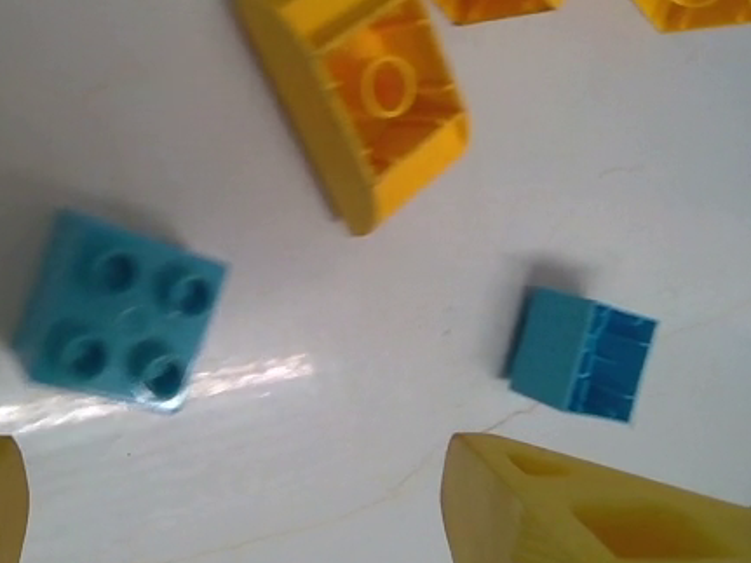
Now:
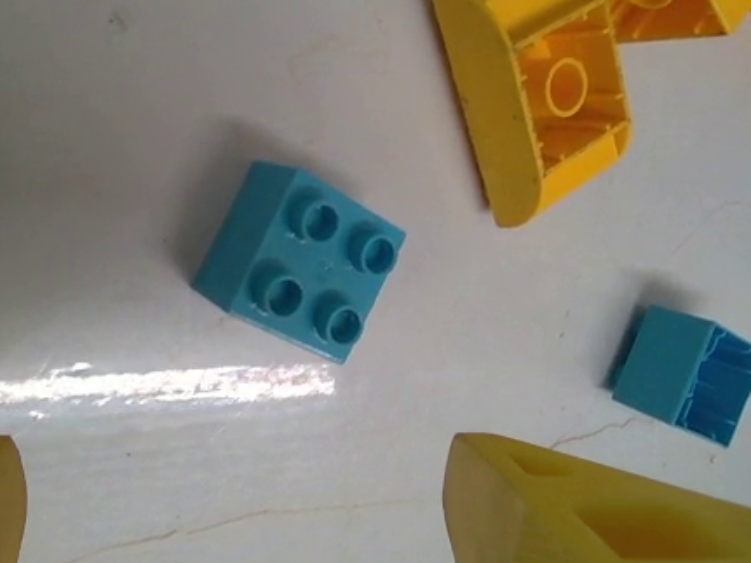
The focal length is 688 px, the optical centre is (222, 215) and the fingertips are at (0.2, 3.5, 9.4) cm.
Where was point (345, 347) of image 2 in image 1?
[175, 395]
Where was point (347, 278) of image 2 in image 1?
[161, 325]
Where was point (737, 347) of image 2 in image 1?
[628, 320]
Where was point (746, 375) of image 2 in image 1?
[639, 347]
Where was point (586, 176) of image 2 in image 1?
[433, 172]
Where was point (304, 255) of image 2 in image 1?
[106, 309]
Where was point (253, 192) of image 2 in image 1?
[57, 244]
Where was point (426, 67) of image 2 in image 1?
[242, 79]
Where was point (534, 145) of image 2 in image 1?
[357, 153]
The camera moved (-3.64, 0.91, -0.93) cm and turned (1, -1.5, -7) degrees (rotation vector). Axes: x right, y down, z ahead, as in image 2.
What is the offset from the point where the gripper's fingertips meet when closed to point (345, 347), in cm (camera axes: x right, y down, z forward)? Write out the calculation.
Same point in image 1: (175, 395)
Lens distortion: small
With the camera's turn undone = (175, 395) rotated by (-1, 1.5, 7) degrees = (170, 402)
Disparity in x = 170 - 345 = -175 px
Pixels from centre = 170 - 222 = -52 px
Depth = (focal length · move right - pixels from centre · move ahead) / disparity = (688 · (-3.64) - (-52) · (-0.93)) / (-175) = (-2504.32 - 48.36) / (-175) = -2552.68 / (-175) = 14.6 cm
Right of the camera = (x - centre x) · depth / focal length = (345 - 222) · 14.6 / 688 = 2.6 cm
Down from the camera = (y - centre y) · depth / focal length = (347 - 215) · 14.6 / 688 = 2.8 cm
From the fingertips = (right, down, depth) - fingertips = (2.6, 2.8, 14.6) - (0.2, 3.5, 9.4) = (2.4, -0.7, 5.2) cm
Is that point where the fingertips would close? no
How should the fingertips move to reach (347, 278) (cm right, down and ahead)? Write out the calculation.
Same point in image 1: (161, 325)
Lens distortion: small
With the camera's turn undone = (161, 325) rotated by (-1, 1.5, 7) degrees = (165, 330)
Disparity in x = 165 - 347 = -182 px
Pixels from centre = 165 - 222 = -57 px
Depth = (focal length · move right - pixels from centre · move ahead) / disparity = (688 · (-3.64) - (-57) · (-0.93)) / (-182) = (-2504.32 - 53.01) / (-182) = -2557.33 / (-182) = 14.1 cm
Right of the camera = (x - centre x) · depth / focal length = (347 - 222) · 14.1 / 688 = 2.6 cm
Down from the camera = (y - centre y) · depth / focal length = (278 - 215) · 14.1 / 688 = 1.3 cm
From the fingertips = (right, down, depth) - fingertips = (2.6, 1.3, 14.1) - (0.2, 3.5, 9.4) = (2.4, -2.2, 4.7) cm
Is that point where the fingertips would close? no
